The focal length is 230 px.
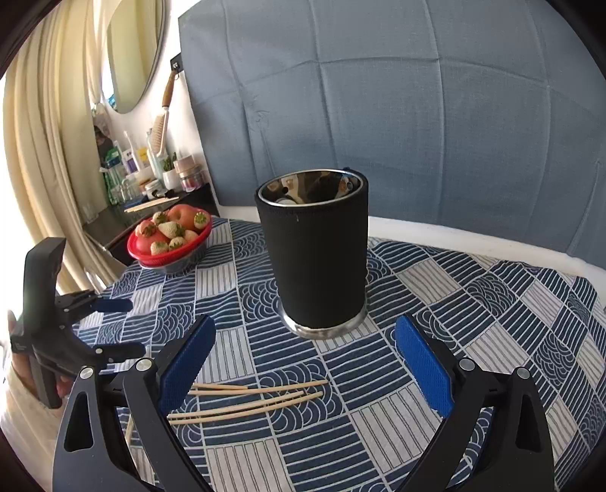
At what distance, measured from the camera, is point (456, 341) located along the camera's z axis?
0.21m

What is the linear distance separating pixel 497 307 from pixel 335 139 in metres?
0.39

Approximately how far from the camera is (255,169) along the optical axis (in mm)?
521

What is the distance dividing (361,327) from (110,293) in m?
0.49

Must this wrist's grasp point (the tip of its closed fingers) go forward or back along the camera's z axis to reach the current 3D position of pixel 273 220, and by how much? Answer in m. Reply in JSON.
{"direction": "forward", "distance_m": 0.061}

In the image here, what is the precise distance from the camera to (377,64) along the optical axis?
0.27m

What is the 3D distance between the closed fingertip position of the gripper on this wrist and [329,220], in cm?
8.0

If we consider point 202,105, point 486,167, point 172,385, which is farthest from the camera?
point 202,105

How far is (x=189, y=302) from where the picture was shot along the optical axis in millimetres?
331

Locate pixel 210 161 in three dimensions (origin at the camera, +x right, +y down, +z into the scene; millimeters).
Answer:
(-254, -250, 574)

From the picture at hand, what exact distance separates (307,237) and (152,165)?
0.75 metres

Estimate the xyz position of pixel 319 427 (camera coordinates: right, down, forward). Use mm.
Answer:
(16, 162, 170)

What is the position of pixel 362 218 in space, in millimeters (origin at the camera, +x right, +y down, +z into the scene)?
(53, -29, 198)

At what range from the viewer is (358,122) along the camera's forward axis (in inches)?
13.82

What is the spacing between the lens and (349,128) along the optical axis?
14.41 inches

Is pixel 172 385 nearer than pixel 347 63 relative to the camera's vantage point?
Yes

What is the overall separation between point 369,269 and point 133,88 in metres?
0.93

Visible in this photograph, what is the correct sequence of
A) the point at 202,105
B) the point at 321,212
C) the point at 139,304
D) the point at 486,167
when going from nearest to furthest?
the point at 321,212 < the point at 486,167 < the point at 139,304 < the point at 202,105

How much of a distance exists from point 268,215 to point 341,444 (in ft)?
0.71

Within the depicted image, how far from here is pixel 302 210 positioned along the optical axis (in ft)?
0.56

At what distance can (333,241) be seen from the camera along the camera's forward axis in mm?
191

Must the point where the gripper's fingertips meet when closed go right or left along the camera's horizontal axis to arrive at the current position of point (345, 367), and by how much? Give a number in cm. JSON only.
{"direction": "right", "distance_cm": 4.4}

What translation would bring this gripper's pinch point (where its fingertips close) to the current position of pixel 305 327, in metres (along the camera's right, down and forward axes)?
(0.003, 0.051, 0.131)

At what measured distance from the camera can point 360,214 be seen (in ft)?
0.63

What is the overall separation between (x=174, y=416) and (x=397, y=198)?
0.48 m

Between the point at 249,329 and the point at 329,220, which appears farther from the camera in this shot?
the point at 249,329

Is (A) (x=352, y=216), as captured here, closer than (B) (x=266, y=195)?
Yes
